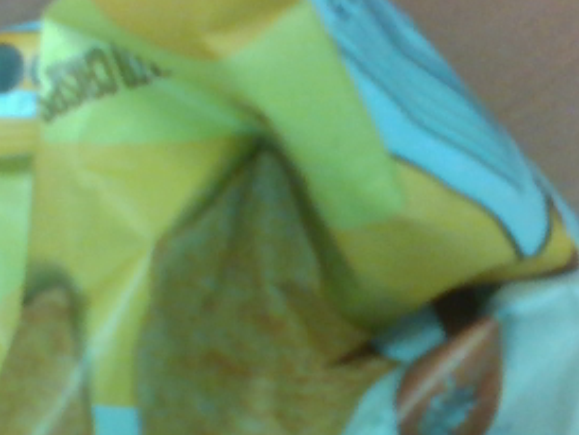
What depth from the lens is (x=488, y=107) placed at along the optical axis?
0.530 feet

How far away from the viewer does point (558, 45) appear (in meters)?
0.164

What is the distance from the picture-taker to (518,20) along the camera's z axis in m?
0.163

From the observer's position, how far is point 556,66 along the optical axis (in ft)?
0.538
